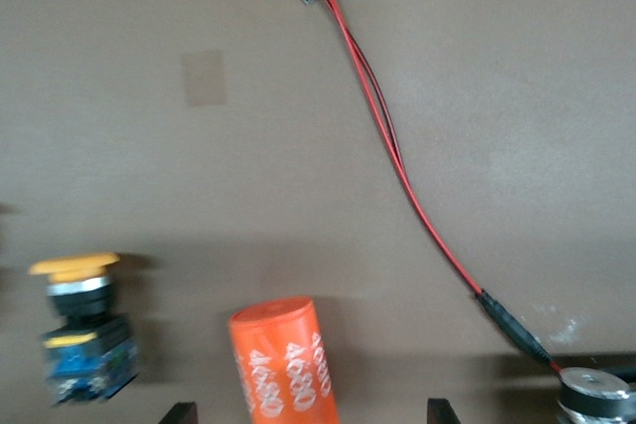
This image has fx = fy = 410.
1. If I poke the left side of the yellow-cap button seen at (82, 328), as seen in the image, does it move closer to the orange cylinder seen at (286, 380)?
yes
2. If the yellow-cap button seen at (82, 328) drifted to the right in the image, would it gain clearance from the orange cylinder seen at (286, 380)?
no
